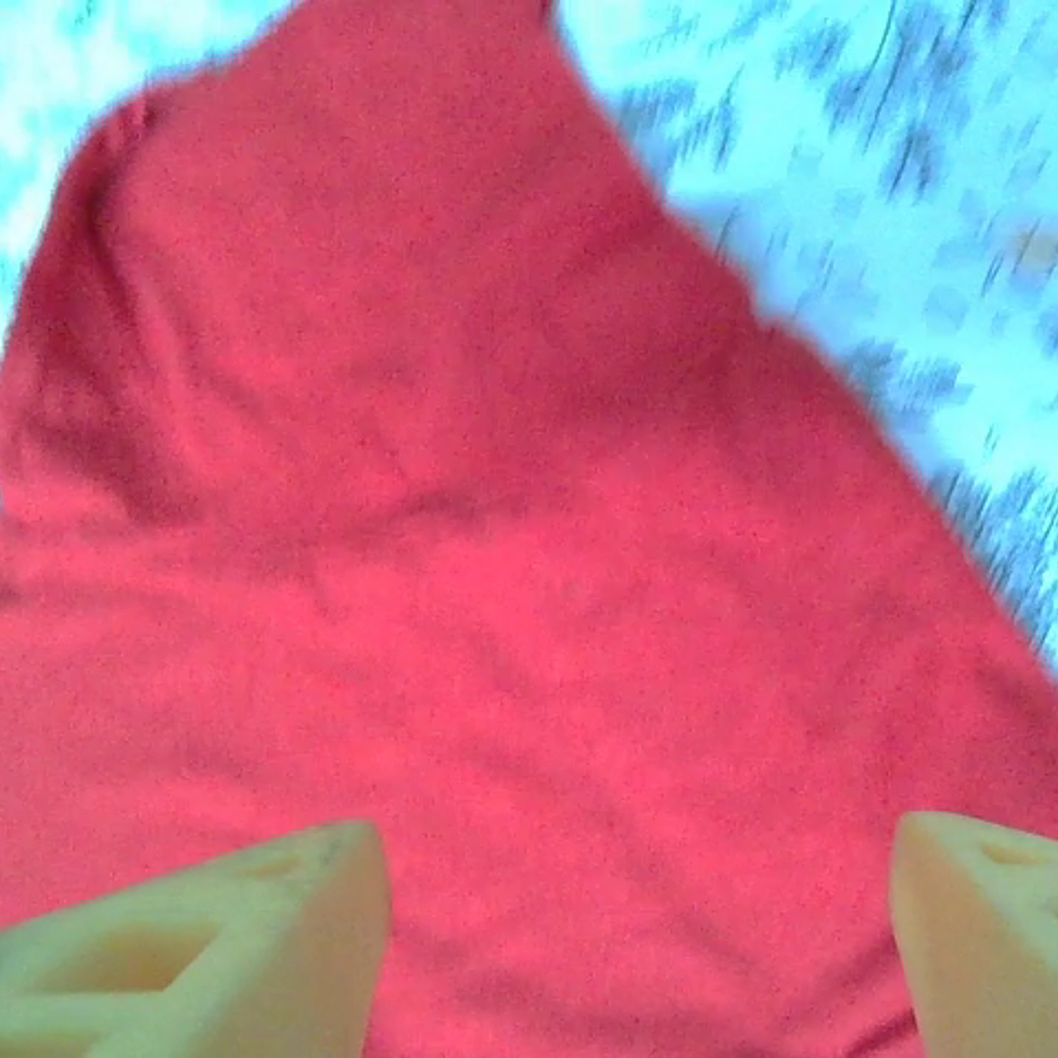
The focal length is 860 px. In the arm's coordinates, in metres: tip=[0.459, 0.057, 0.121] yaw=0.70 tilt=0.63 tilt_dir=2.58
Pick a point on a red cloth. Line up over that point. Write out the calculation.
Red cloth: at (433, 512)
Spot straight below the gripper: (735, 756)
Gap right in the picture ~ -0.072 m
Gap up in the picture ~ 0.059 m
Picture right, in the arm's axes = (cos(yaw), sin(yaw)) = (cos(0.70), sin(0.70)) = (0.765, 0.644)
Picture up, in the arm's axes = (-sin(yaw), cos(yaw)) = (-0.644, 0.765)
Move = gap right * picture right + gap up * picture up = -0.072 * (0.765, 0.644) + 0.059 * (-0.644, 0.765) = (-0.093, -0.001) m
Goal = tip + move = (0.459, 0.057) + (-0.093, -0.001) = (0.366, 0.056) m
Distance to move = sqrt((-0.093)**2 + (-0.001)**2) = 0.093 m
Lined up before the move (within 0.02 m)? 0.093 >= 0.02, so no
